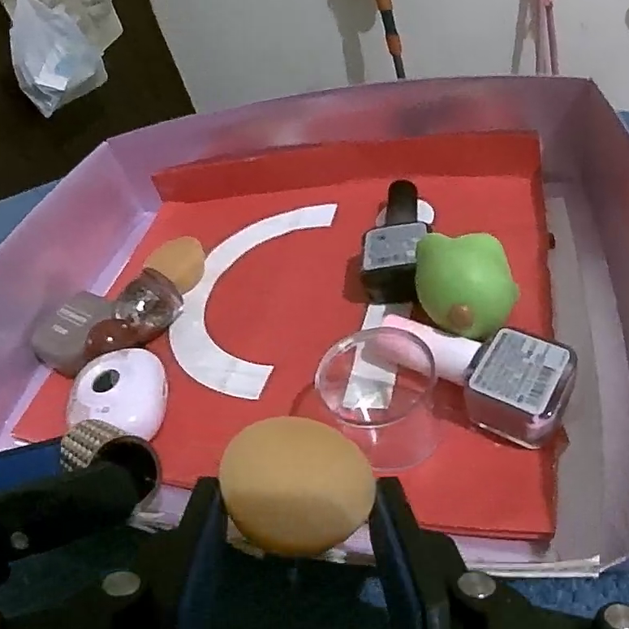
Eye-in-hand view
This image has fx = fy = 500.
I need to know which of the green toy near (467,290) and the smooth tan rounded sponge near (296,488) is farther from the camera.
The green toy.
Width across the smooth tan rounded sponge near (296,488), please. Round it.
3 centimeters.
